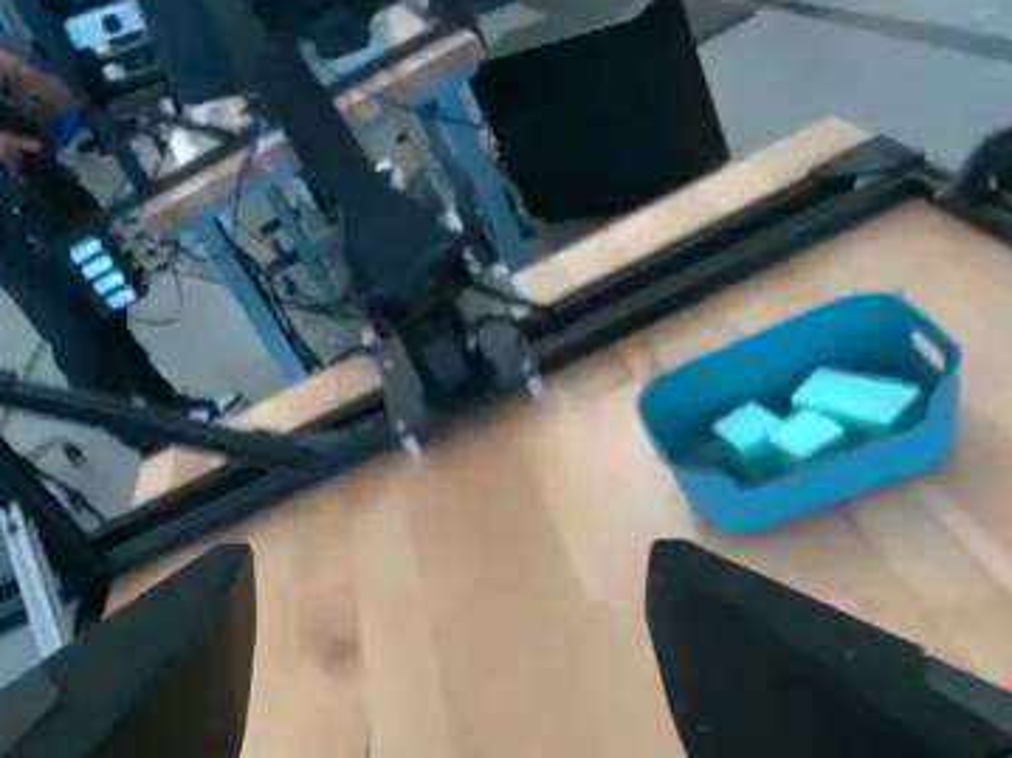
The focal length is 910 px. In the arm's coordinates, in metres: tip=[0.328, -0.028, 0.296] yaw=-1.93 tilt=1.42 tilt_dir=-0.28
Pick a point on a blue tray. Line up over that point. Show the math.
Blue tray: pixel (807, 424)
Spot straight below the gripper: below the image
Offset right in the image ≈ 0.114 m
Offset up in the image ≈ 0.339 m
Image right, in the arm's axes = (cos(yaw), sin(yaw)) = (cos(-1.93), sin(-1.93)) = (-0.352, -0.936)
Image up, in the arm's axes = (-sin(yaw), cos(yaw)) = (0.936, -0.352)
Move = offset right × image right + offset up × image up = 0.114 × (-0.352, -0.936) + 0.339 × (0.936, -0.352) = (0.277, -0.226) m
New position = tip + move = (0.328, -0.028) + (0.277, -0.226) = (0.605, -0.254) m
Distance to move = √(0.277² + (-0.226)²) = 0.357 m
Lined up before moving (within 0.02 m)? 0.357 ≥ 0.02, so no
